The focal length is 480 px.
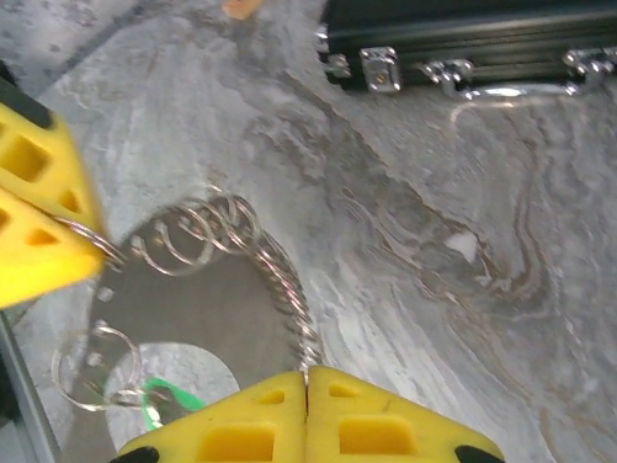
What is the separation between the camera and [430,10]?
33.5 centimetres

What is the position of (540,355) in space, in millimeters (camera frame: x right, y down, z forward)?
(129, 69, 271)

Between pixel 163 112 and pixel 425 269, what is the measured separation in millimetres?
319

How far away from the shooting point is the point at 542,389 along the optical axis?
0.262 meters

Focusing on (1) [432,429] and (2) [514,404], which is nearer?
(1) [432,429]

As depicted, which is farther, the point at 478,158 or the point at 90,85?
the point at 90,85

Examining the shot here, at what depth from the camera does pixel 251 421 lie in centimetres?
7.2

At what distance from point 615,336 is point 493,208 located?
0.102m

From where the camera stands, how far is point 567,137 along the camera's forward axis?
330mm

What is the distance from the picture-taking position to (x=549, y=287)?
28.6cm

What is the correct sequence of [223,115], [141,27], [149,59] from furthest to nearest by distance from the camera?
[141,27], [149,59], [223,115]

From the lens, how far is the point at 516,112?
1.158ft

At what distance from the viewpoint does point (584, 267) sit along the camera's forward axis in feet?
0.935

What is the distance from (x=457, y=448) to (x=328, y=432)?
1.7 cm

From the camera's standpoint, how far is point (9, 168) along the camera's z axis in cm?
12.3

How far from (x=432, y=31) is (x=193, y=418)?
1.069 ft

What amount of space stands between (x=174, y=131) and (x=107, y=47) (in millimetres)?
220

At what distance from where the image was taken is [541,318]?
0.917 ft

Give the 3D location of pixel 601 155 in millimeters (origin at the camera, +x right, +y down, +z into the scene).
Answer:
(193, -50, 316)

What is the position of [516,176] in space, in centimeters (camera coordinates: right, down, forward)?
(14.2, -3.8, 32.8)

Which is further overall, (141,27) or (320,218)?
(141,27)

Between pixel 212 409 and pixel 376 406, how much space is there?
26mm

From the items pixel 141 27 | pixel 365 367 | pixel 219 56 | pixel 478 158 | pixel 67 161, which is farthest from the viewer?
pixel 141 27
